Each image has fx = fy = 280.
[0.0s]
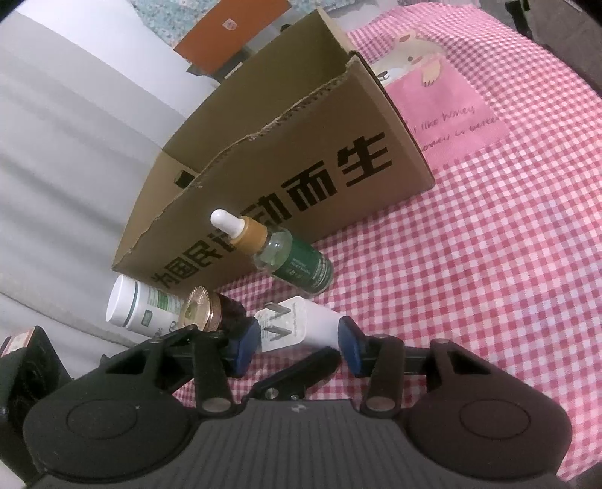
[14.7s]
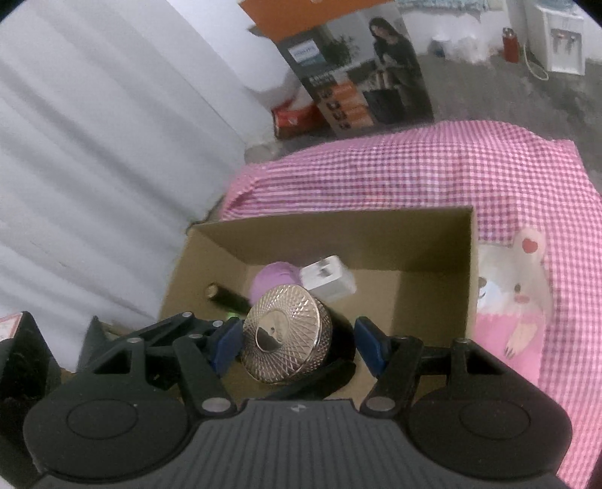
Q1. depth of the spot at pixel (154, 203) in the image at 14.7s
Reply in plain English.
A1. The camera sees the spot at pixel (154, 203) in the image at 14.7s at a depth of 109.1 cm.

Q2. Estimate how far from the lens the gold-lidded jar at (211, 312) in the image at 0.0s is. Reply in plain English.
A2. The gold-lidded jar at (211, 312) in the image at 0.0s has a depth from the camera of 21.8 cm.

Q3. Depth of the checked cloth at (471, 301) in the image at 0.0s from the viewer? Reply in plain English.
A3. Judging by eye, the checked cloth at (471, 301) in the image at 0.0s is 13.0 cm from the camera.

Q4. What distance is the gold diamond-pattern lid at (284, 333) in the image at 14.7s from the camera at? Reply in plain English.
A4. The distance between the lens and the gold diamond-pattern lid at (284, 333) in the image at 14.7s is 13.1 cm.

